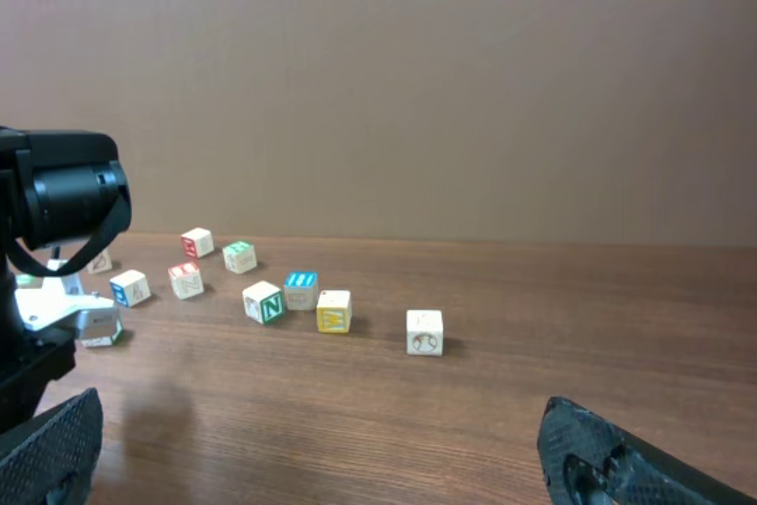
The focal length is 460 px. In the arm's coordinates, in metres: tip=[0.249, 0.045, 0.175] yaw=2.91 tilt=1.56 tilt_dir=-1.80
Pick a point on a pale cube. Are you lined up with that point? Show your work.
Pale cube: pixel (424, 320)
Where the gripper would land if it went straight down: below the picture
Error right in the picture ≈ 0.076 m
Error up in the picture ≈ 0.266 m
Picture right, in the arm's axes = (cos(yaw), sin(yaw)) = (cos(2.91), sin(2.91)) = (-0.973, 0.230)
Picture up, in the arm's axes = (-sin(yaw), cos(yaw)) = (-0.230, -0.973)
Move = error right · picture right + error up · picture up = 0.076 · (-0.973, 0.230) + 0.266 · (-0.230, -0.973) = (-0.135, -0.241) m
Target = tip + move = (0.249, 0.045) + (-0.135, -0.241) = (0.114, -0.196) m
Distance to move = √((-0.135)² + (-0.241)²) = 0.276 m
Lined up (within 0.02 m)? 0.276 ≥ 0.02, so no
